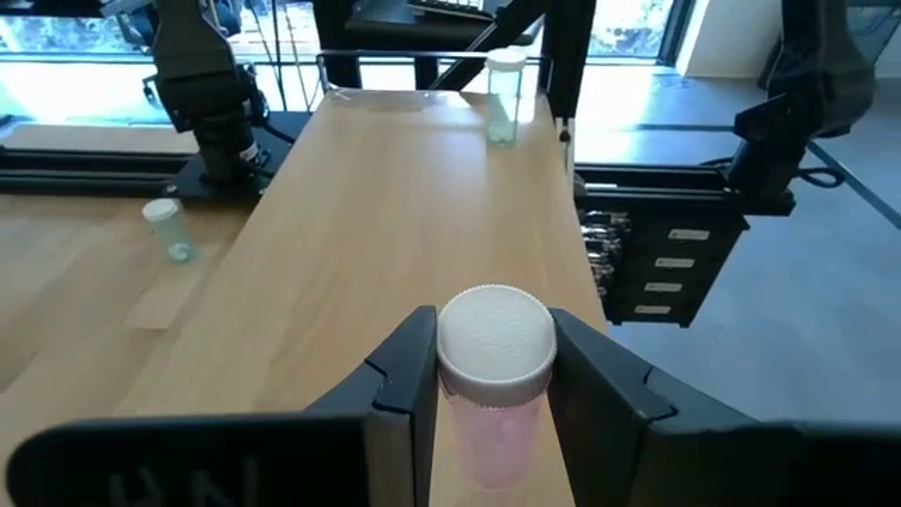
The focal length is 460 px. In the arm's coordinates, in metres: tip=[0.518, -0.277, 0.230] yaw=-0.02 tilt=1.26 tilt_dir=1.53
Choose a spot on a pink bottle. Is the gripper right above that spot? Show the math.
Pink bottle: at (494, 380)
Where the gripper would land: (496, 337)
Offset right in the picture ≈ -0.002 m
Offset up in the picture ≈ -0.017 m
Picture right, in the arm's axes = (cos(yaw), sin(yaw)) = (cos(-0.02), sin(-0.02)) = (1.000, -0.020)
Picture up, in the arm's axes = (-sin(yaw), cos(yaw)) = (0.020, 1.000)
Move = offset right × picture right + offset up × picture up = -0.002 × (1.000, -0.020) + (-0.017) × (0.020, 1.000) = (-0.002, -0.017) m
Target = tip + move = (0.518, -0.277) + (-0.002, -0.017) = (0.516, -0.294) m
Length of the move = √((-0.002)² + (-0.017)²) = 0.017 m
Lined up (within 0.02 m)? 0.017 < 0.02, so yes
